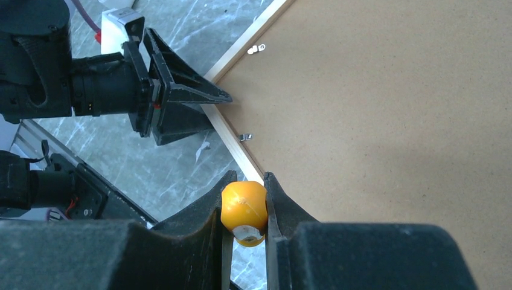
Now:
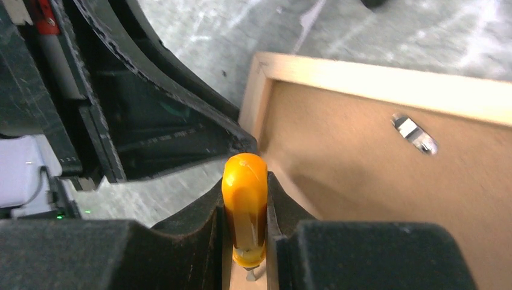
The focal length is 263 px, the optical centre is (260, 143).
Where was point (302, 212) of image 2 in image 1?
on the gripper
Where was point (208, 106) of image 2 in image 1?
moved
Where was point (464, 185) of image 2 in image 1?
out of view
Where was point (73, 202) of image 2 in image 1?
[80, 163]
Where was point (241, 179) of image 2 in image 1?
moved
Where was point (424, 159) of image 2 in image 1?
out of view
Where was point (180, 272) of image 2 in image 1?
on the gripper
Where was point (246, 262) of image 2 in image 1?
moved
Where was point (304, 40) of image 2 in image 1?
out of view
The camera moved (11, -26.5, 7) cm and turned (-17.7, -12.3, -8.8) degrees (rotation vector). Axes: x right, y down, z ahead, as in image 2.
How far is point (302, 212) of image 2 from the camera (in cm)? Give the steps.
Match in image 1: it moves with the camera, so can't triangulate
Depth by eye ~ 8.6 cm
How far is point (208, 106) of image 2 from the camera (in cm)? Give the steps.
Match in image 1: it moved, so can't triangulate
Depth by eye ~ 14.7 cm
